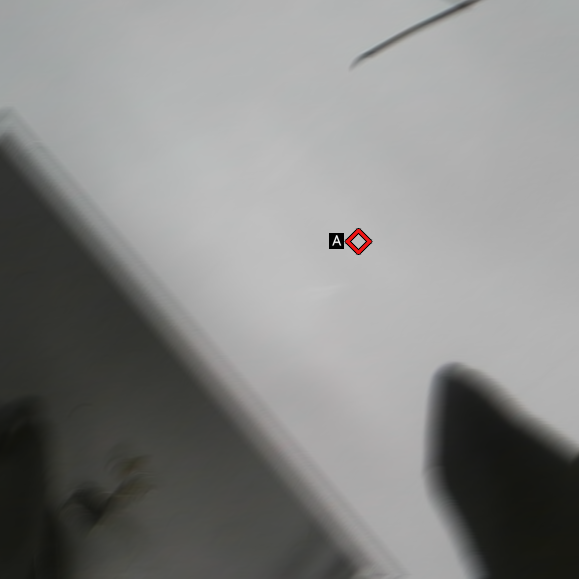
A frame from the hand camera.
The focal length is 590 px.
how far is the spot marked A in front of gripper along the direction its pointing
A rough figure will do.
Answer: 23 cm
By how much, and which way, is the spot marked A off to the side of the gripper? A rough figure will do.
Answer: right by 7 cm
